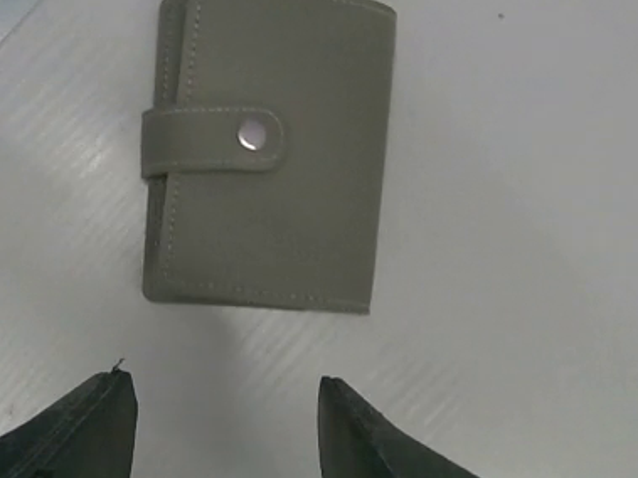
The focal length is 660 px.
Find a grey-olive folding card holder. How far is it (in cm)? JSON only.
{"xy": [263, 128], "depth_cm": 20.5}
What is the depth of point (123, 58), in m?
0.23
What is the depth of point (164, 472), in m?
0.24
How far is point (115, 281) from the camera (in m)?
0.23
